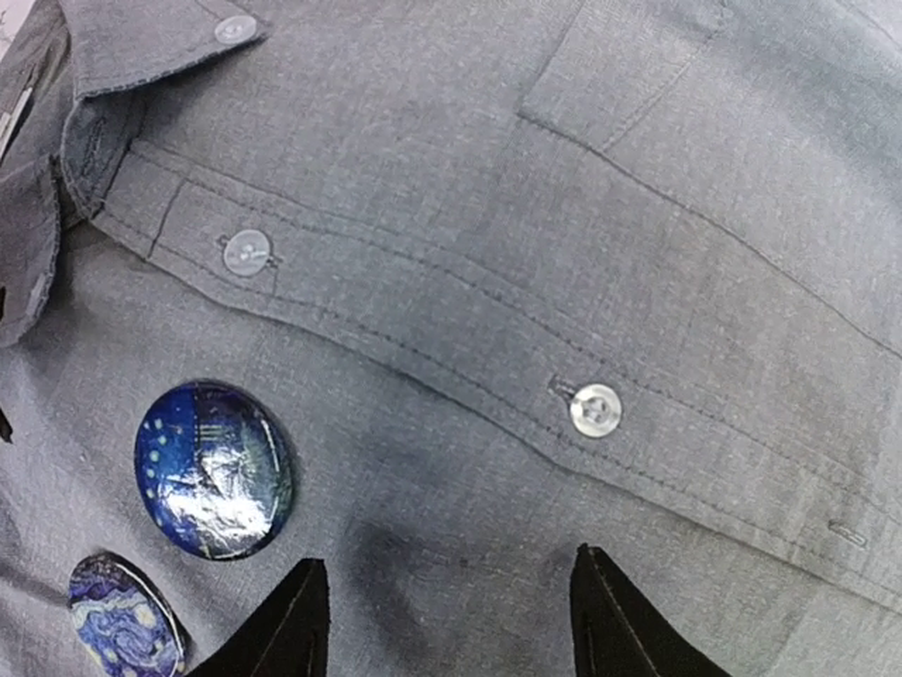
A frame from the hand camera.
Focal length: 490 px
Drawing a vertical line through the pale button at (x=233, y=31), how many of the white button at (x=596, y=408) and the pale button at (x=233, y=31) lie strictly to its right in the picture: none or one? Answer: one
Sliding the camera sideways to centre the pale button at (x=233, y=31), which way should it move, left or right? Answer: left
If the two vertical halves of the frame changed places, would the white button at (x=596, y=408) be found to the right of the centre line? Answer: no
